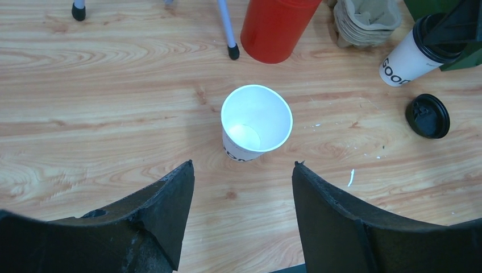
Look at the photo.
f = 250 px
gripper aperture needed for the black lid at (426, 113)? I'd estimate 8.9 centimetres.
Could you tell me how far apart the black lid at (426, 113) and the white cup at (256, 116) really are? My estimate is 36.3 centimetres.
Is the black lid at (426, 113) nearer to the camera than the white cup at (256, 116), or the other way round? The closer one is the white cup.
